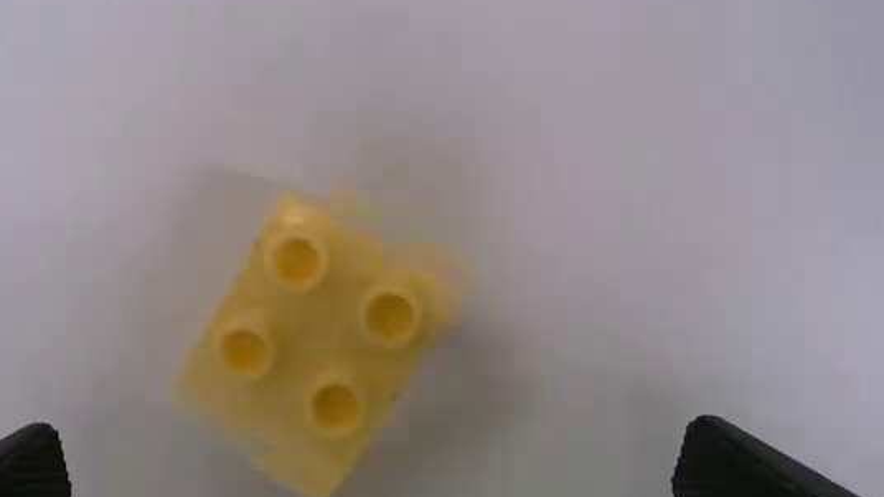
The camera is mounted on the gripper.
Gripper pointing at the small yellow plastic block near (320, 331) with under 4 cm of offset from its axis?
Yes
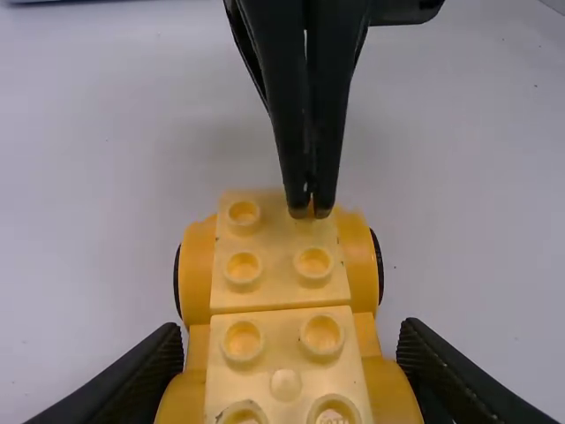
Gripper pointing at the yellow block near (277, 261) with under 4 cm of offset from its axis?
Yes
